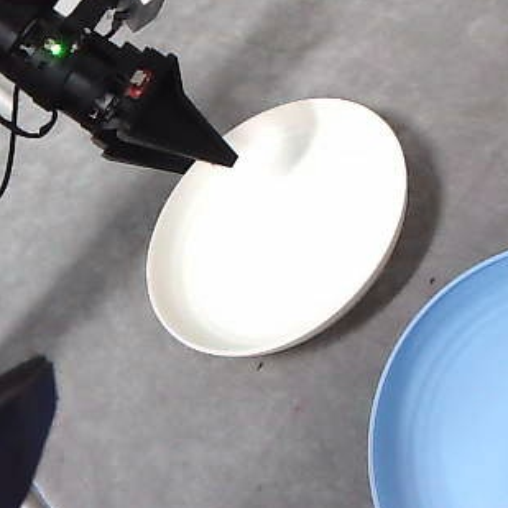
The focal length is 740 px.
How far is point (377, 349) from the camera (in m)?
0.431
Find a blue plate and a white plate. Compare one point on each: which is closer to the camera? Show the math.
Blue plate: pixel (502, 498), depth: about 35.1 cm
White plate: pixel (268, 247), depth: about 50.9 cm
Depths: 35.1 < 50.9
Closer to the camera: blue plate
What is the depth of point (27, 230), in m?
0.660
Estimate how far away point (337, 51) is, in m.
0.599
